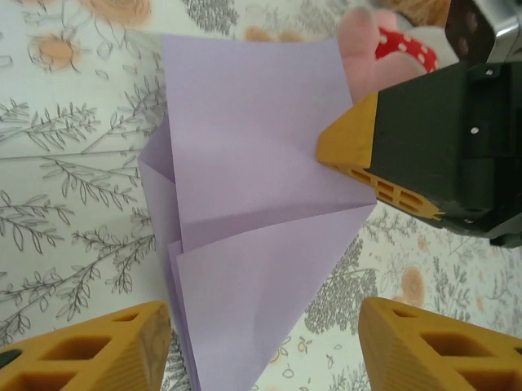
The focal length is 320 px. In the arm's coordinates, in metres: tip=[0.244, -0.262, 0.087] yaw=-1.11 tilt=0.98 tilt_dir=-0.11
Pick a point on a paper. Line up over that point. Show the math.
Paper: at (269, 220)
Going straight down, the gripper lands at: (178, 312)
Error right in the picture ~ 0.036 m
Error up in the picture ~ 0.043 m
Picture right, in the arm's axes = (cos(yaw), sin(yaw)) = (cos(-1.11), sin(-1.11)) = (0.445, -0.896)
Picture up, in the arm's axes = (-sin(yaw), cos(yaw)) = (0.896, 0.445)
Move = error right * picture right + error up * picture up = 0.036 * (0.445, -0.896) + 0.043 * (0.896, 0.445) = (0.055, -0.013) m
Goal = tip + move = (0.244, -0.262) + (0.055, -0.013) = (0.299, -0.275) m
Distance to move = sqrt(0.055**2 + (-0.013)**2) = 0.057 m
Lined up before moving (within 0.02 m)? 0.057 >= 0.02, so no
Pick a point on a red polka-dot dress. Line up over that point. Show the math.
Red polka-dot dress: at (394, 41)
Going straight down, the gripper lands at: (178, 312)
Error right in the picture ~ 0.156 m
Error up in the picture ~ 0.208 m
Picture right, in the arm's axes = (cos(yaw), sin(yaw)) = (cos(-1.11), sin(-1.11)) = (0.445, -0.896)
Picture up, in the arm's axes = (-sin(yaw), cos(yaw)) = (0.896, 0.445)
Move = error right * picture right + error up * picture up = 0.156 * (0.445, -0.896) + 0.208 * (0.896, 0.445) = (0.256, -0.047) m
Goal = tip + move = (0.244, -0.262) + (0.256, -0.047) = (0.500, -0.309) m
Distance to move = sqrt(0.256**2 + (-0.047)**2) = 0.260 m
Lined up before moving (within 0.02 m)? 0.260 >= 0.02, so no
